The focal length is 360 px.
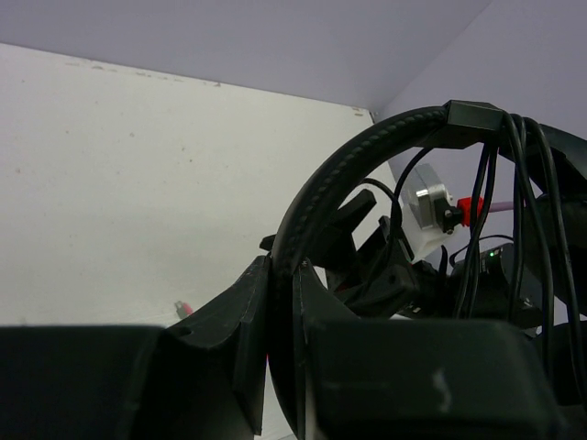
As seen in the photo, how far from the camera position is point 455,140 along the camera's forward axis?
14.8 cm

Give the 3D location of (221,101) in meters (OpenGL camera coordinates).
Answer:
(-0.158, 0.263, -0.760)

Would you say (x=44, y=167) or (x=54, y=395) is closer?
(x=54, y=395)

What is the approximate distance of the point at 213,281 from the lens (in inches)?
23.29

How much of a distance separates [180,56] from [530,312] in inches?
27.78

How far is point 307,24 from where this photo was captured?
0.700 metres

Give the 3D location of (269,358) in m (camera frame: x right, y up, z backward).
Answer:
(-0.009, -0.046, -0.122)

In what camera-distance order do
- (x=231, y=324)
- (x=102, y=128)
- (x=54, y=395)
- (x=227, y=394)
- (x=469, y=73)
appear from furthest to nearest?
1. (x=469, y=73)
2. (x=102, y=128)
3. (x=231, y=324)
4. (x=227, y=394)
5. (x=54, y=395)

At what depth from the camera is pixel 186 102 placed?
715 mm

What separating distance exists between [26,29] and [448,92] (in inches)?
33.63

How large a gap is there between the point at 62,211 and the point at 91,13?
328 mm

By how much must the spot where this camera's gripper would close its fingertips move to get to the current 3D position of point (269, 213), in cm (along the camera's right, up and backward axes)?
(-4.6, 3.9, -55.2)

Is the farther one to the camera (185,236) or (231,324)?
(185,236)

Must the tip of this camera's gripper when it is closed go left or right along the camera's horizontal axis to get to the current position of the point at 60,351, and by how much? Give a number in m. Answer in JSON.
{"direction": "left", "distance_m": 0.016}

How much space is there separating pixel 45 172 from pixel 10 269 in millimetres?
154

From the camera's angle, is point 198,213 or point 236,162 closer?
point 198,213

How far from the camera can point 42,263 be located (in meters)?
0.485

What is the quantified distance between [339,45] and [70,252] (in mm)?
653

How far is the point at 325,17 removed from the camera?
69.7 centimetres

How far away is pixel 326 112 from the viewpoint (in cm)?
91.7

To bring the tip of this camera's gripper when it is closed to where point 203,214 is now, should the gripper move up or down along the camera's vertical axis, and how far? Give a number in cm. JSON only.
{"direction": "up", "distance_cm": 3.5}

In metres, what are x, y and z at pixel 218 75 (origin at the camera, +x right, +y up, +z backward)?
(-0.165, 0.319, -0.762)

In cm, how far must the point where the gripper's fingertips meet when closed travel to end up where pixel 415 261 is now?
18.6

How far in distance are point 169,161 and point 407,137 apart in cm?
58.0

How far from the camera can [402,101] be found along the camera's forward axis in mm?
979

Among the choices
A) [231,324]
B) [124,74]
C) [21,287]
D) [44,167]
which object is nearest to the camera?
[231,324]

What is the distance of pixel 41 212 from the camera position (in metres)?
0.510
